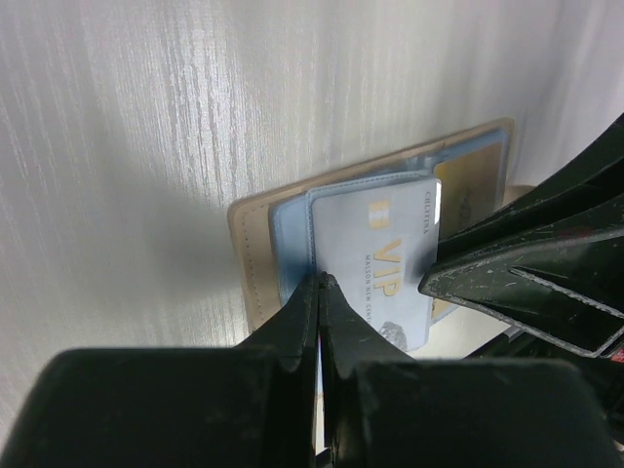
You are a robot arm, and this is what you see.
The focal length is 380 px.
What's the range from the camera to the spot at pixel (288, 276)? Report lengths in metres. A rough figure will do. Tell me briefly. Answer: From the lens, the spot at pixel (288, 276) is about 0.15 m away.
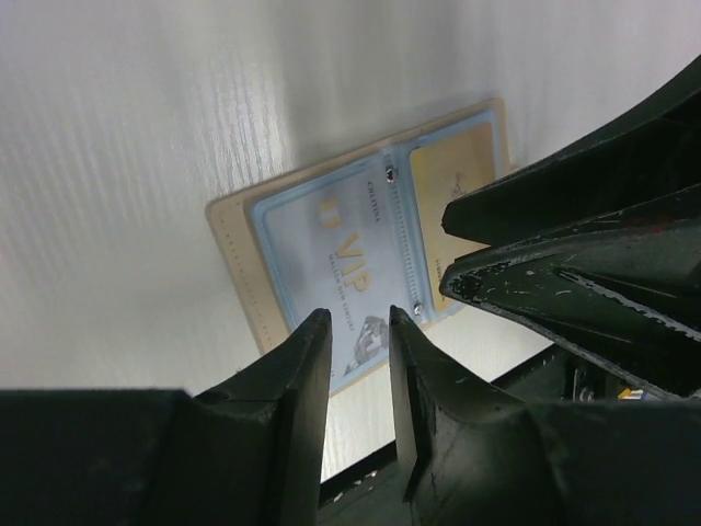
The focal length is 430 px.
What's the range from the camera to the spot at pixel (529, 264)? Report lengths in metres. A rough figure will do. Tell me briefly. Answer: From the lens, the spot at pixel (529, 264) is about 0.13 m away.
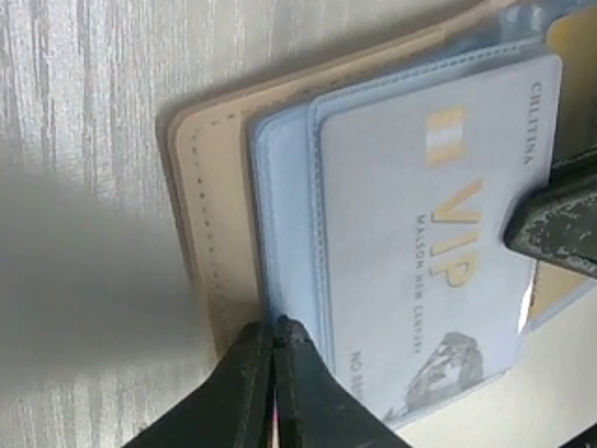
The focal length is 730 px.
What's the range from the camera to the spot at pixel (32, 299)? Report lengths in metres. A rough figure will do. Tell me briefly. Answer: From the lens, the spot at pixel (32, 299) is about 0.12 m away.
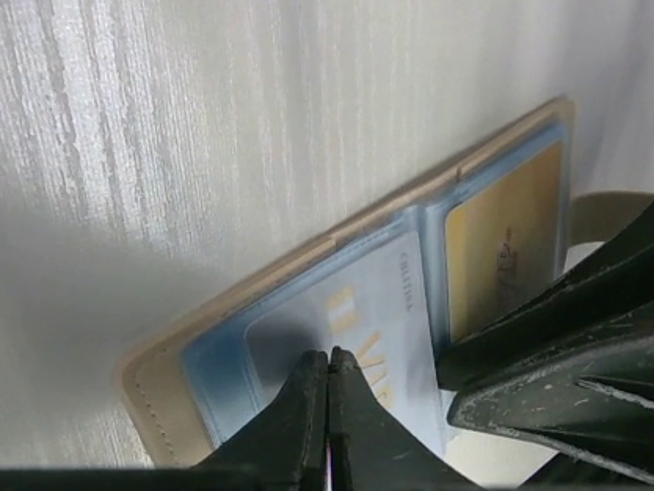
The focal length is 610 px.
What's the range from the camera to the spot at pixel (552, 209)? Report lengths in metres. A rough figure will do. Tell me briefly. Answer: From the lens, the spot at pixel (552, 209) is about 0.20 m away.
